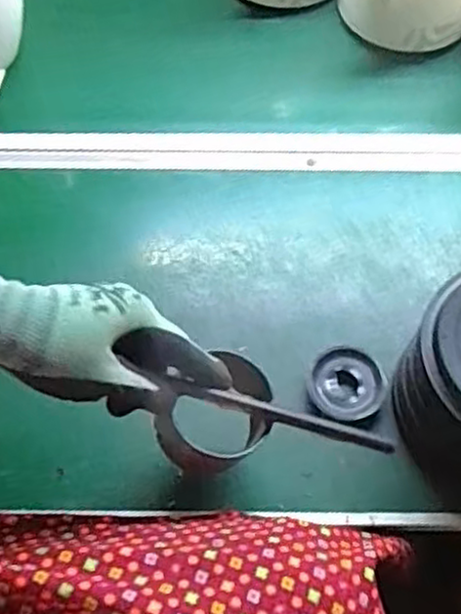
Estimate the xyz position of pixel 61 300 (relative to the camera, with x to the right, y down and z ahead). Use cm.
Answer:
(-10.2, -0.5, 43.6)

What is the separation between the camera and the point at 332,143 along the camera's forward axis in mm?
734

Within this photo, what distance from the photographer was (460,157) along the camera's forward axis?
0.740m

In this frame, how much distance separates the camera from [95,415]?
0.607 metres

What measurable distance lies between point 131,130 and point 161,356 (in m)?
0.366

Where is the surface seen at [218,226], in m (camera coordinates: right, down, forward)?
(-0.012, -0.078, 0.698)

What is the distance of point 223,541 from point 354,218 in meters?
0.352

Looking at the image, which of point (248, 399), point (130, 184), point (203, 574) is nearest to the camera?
point (203, 574)

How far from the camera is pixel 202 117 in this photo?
0.750m

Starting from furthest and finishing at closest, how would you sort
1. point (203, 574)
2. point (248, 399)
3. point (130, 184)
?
point (130, 184) → point (248, 399) → point (203, 574)

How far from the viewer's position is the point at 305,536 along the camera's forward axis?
0.487 m

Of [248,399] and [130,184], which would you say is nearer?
[248,399]

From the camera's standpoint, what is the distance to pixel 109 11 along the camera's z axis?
838 millimetres

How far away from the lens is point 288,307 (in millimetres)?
658

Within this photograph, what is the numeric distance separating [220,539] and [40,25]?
0.632 metres

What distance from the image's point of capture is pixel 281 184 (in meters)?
0.722

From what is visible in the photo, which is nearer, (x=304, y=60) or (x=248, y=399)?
(x=248, y=399)

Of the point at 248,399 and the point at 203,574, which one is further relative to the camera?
the point at 248,399

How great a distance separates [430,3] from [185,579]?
0.621 meters

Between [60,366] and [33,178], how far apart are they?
352 mm

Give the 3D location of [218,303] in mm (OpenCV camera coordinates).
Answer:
(-11, -4, 661)

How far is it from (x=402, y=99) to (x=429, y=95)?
3.0 centimetres

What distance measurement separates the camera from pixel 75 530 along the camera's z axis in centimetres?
48.6
